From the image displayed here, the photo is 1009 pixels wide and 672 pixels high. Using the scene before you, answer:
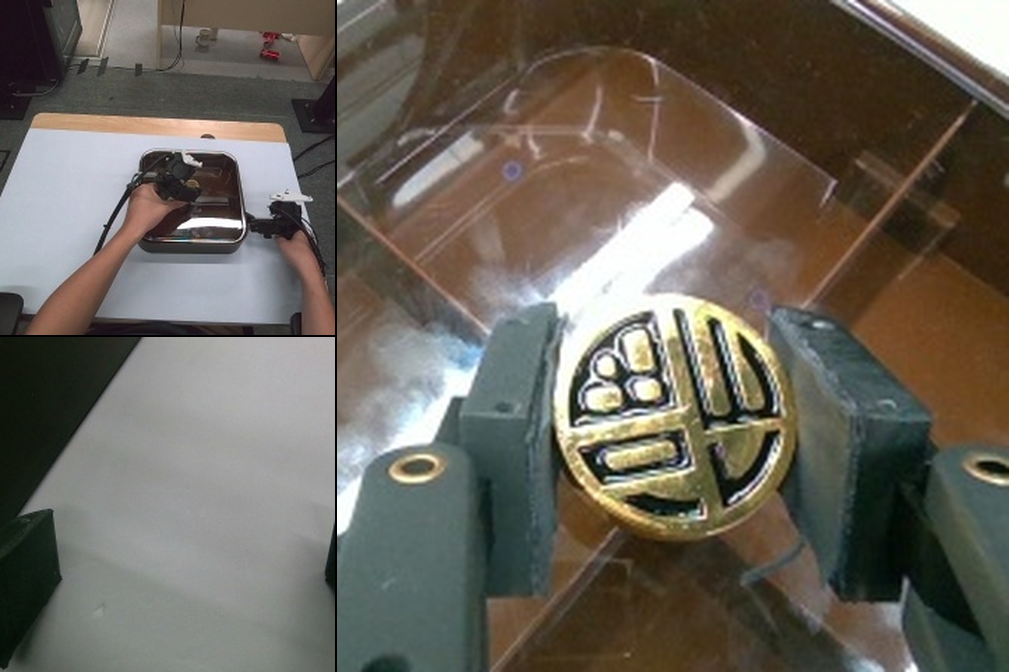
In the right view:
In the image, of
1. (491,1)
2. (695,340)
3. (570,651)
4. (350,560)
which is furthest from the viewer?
(491,1)

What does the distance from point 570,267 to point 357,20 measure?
8.4 cm

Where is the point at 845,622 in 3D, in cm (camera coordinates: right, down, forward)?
(4.1, 6.9, 16.5)

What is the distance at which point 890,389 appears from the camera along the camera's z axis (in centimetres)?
8.1

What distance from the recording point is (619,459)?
0.289 feet

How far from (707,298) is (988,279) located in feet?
0.27

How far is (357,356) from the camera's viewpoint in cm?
17.4

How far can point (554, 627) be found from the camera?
0.513 ft

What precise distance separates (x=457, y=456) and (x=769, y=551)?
0.12m

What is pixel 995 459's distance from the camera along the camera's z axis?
0.07 m

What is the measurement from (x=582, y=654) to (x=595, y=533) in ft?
0.09

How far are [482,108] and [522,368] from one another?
152 millimetres

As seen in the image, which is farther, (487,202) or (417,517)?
(487,202)

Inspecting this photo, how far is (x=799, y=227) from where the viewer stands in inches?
8.06

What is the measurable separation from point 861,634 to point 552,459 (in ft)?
0.37

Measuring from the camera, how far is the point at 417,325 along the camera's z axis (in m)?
0.18

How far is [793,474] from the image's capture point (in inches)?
3.71

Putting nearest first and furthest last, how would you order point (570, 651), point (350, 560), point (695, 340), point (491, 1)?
point (350, 560) → point (695, 340) → point (570, 651) → point (491, 1)

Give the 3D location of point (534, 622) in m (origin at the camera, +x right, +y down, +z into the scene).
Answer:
(-0.033, 0.068, 0.156)

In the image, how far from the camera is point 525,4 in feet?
0.64

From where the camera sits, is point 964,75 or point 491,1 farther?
point 491,1

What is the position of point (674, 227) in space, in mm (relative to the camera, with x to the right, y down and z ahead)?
(0, -33, 200)
